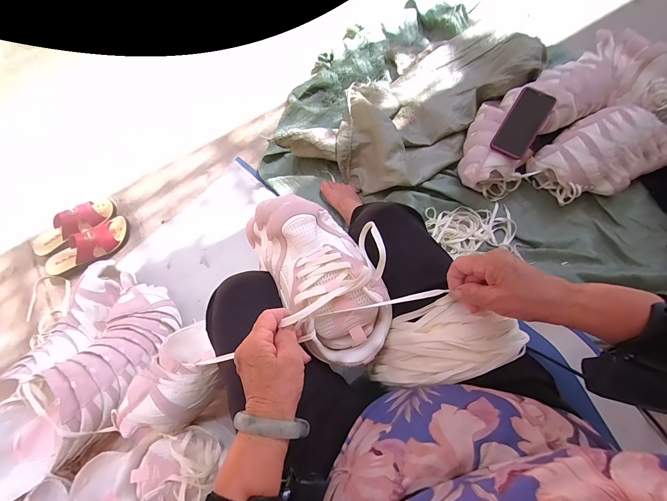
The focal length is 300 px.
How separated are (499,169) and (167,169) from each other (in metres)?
0.928

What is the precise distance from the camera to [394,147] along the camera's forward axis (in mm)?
766

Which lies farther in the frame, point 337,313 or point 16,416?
point 16,416

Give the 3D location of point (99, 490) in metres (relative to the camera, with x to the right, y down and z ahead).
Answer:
(-0.390, 0.400, 0.503)

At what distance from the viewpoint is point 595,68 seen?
0.752 m

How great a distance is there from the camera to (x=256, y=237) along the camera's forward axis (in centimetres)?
49.0

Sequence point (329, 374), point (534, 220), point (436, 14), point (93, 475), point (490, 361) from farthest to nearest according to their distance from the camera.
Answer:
1. point (436, 14)
2. point (534, 220)
3. point (93, 475)
4. point (329, 374)
5. point (490, 361)

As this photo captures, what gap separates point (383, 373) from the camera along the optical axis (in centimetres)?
37.9

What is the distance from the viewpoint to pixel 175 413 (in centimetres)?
44.6

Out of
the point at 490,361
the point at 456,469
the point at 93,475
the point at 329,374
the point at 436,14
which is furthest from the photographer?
the point at 436,14

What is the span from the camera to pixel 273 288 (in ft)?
1.333

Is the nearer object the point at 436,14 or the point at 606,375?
the point at 606,375

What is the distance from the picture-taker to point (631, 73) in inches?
30.30

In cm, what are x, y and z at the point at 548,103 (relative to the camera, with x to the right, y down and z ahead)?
(48.7, -33.4, 68.5)

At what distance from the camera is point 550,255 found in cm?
75.6

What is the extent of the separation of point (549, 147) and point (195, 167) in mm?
983

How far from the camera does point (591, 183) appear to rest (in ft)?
2.496

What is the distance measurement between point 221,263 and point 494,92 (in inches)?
33.86

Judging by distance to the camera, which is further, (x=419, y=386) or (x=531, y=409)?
(x=419, y=386)

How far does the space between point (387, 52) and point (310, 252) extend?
90.6cm

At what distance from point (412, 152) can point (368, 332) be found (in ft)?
2.110

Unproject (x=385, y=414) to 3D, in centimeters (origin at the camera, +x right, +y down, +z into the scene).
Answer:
(5.7, 17.9, 33.0)

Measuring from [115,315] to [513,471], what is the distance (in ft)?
2.498
